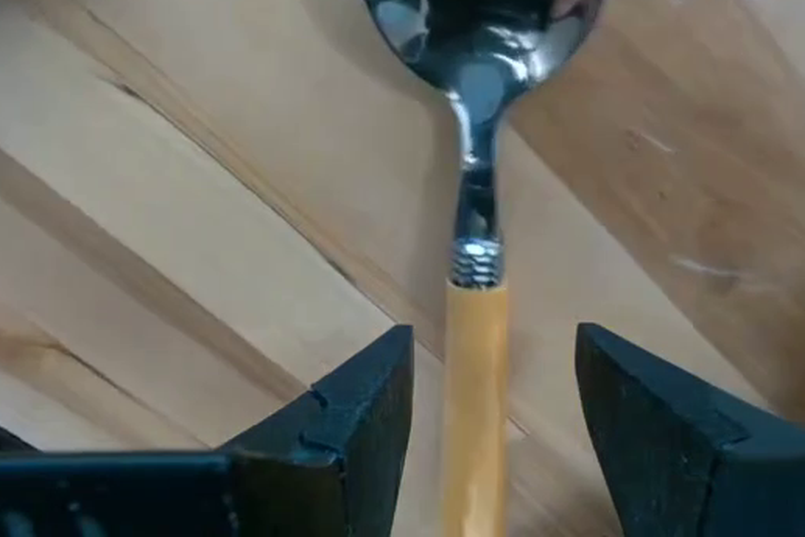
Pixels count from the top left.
Measured from the fingertips in the gripper frame, the spoon located at (483, 31) lies one centimetre to the left, six centimetres up and zero centimetres forward.
